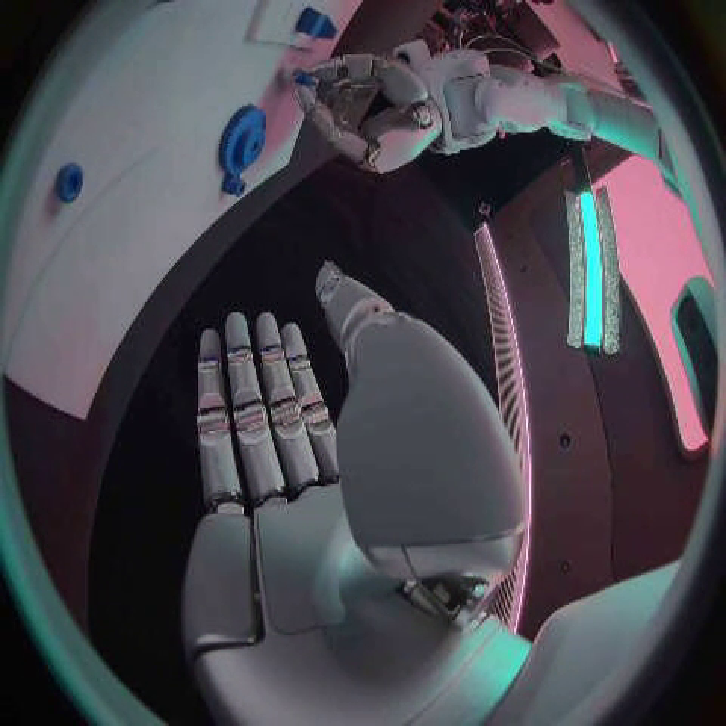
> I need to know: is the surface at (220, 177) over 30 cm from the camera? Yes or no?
No
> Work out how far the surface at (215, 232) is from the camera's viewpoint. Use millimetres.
202 mm.
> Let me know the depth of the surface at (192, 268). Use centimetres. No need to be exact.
That's 19 cm.
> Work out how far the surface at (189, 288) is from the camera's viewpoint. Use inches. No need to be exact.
Its depth is about 8 in.
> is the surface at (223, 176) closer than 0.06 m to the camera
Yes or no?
No
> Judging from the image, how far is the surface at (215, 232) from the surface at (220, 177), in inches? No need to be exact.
Roughly 3 in.
